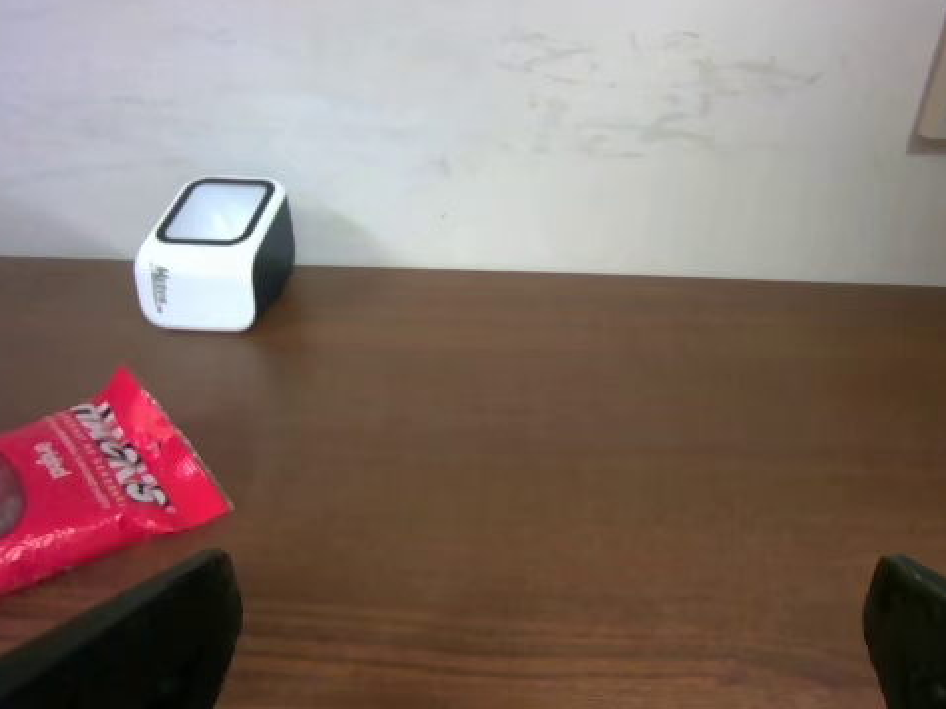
sideways offset of the red bag at 92,480 from fingertips (centimetres; use signs: + is right) ... -22
viewer distance to the red bag at 92,480 (centimetres) ... 31
